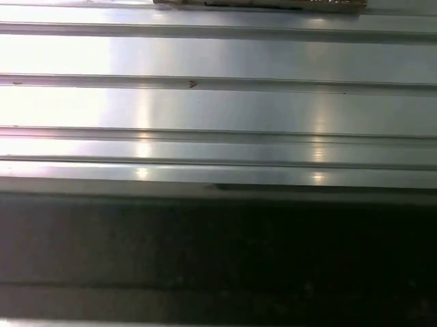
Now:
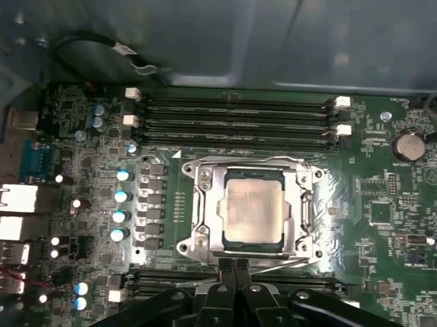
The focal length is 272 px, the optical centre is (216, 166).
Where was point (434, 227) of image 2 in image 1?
out of view
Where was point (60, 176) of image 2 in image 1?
out of view
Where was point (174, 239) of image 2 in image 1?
out of view
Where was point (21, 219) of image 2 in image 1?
out of view
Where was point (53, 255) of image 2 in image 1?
out of view
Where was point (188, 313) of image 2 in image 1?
on the gripper
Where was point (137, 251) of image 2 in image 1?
out of view
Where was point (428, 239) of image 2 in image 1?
out of view
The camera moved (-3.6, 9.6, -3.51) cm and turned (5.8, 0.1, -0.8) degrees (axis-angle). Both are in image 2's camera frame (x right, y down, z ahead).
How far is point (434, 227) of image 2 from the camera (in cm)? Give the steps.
Match in image 1: out of view, so can't triangulate
Estimated depth ~ 19.0 cm
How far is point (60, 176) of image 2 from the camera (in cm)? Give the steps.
Match in image 1: out of view, so can't triangulate
Estimated depth ~ 18.3 cm
